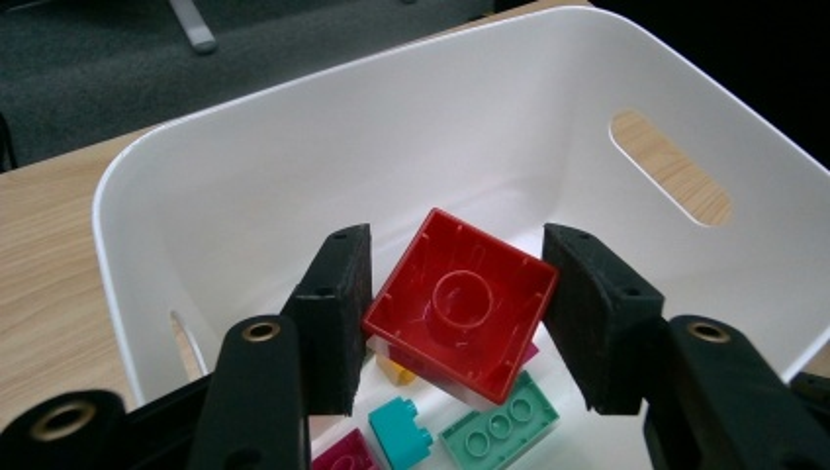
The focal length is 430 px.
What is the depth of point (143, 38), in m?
1.314
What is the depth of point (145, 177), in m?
0.154
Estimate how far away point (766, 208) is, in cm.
19.9
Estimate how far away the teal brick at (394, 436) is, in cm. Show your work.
Actual span ≈ 2.0 cm
Edge pixels: (381, 444), (418, 425)
Span in pixels = sqrt((418 - 381)^2 + (444 - 425)^2) = 42 px
Depth = focal length * actual span / span in pixels = 430 * 2.0 / 42 = 20.5 cm
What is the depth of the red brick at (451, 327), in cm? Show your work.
Actual span ≈ 3.4 cm
Edge pixels: (424, 376), (500, 242)
Span in pixels = sqrt((500 - 424)^2 + (376 - 242)^2) = 154 px
Depth = focal length * actual span / span in pixels = 430 * 3.4 / 154 = 9.5 cm
